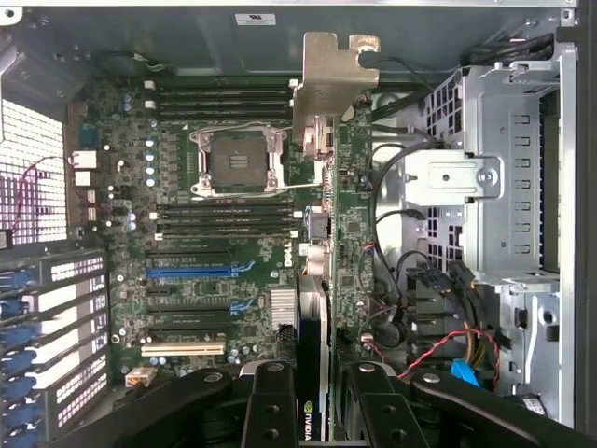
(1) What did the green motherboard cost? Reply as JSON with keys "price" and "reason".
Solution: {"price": null, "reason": "can't tell the price from a photo"}
(2) Can you see whether the green motherboard @ [187, 234] or point [57, 36] is farther from the camera?
Solution: green motherboard @ [187, 234]
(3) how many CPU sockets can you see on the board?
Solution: Just one.
(4) Compare point [431, 357] with point [104, 281]: which one is closer to the camera?
Solution: point [431, 357]
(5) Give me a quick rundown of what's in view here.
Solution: It's a top-down look into an open desktop computer case, with a green motherboard on the left and metal drive bays and cabling on the right. A black gripper reaches in from the bottom edge, with a circuit card that has a metal bracket in front of it.
(6) What's the depth to the metal drive cage @ [504, 187], in inches?
Solution: 12.6
